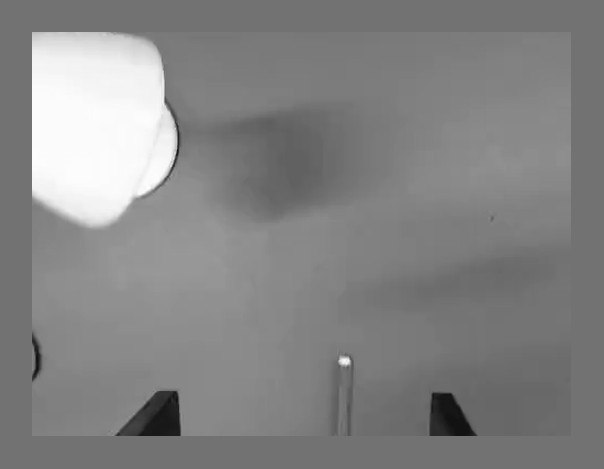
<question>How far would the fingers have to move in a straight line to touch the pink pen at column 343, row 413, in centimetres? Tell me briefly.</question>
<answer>About 36.8 cm.</answer>
